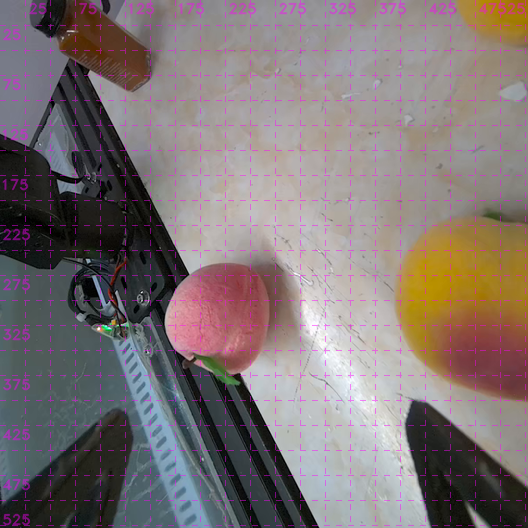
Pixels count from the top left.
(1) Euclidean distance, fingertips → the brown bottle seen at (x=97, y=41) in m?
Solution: 0.381 m.
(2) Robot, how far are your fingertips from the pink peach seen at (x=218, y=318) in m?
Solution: 0.101 m.
